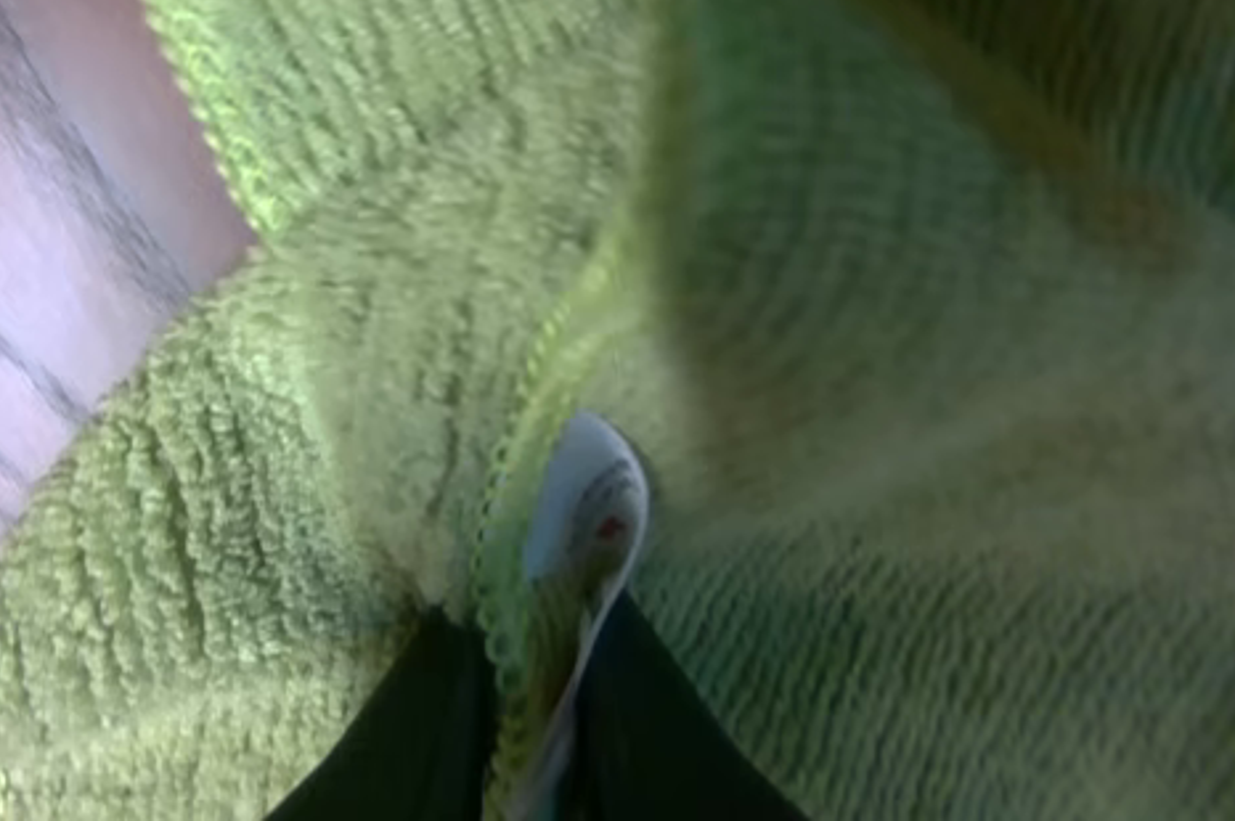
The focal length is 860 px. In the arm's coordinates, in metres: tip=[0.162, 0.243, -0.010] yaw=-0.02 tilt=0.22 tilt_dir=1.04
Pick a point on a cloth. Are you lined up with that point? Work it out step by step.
Cloth: at (830, 168)
Going straight down, the gripper lands at: (517, 656)
Error right in the image: about 0.027 m
Error up in the image: about 0.053 m
Image right, in the arm's axes = (cos(yaw), sin(yaw)) = (cos(-0.02), sin(-0.02)) = (1.000, -0.020)
Image up, in the arm's axes = (-sin(yaw), cos(yaw)) = (0.020, 1.000)
Move = error right * image right + error up * image up = 0.027 * (1.000, -0.020) + 0.053 * (0.020, 1.000) = (0.028, 0.052) m
New position = tip + move = (0.162, 0.243) + (0.028, 0.052) = (0.190, 0.295) m
Distance to move = sqrt(0.028^2 + 0.052^2) = 0.059 m
Lined up (within 0.02 m)? 0.059 >= 0.02, so no
